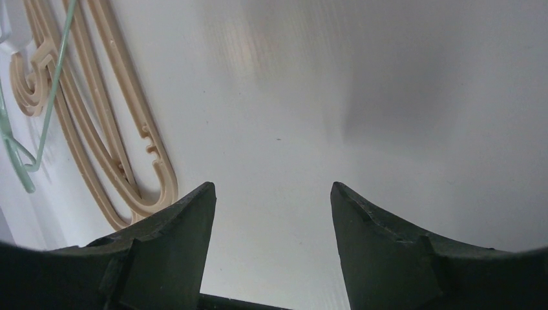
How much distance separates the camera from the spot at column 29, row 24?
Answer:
0.318 m
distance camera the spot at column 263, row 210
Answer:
0.212 m
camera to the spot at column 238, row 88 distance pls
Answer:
0.195 m
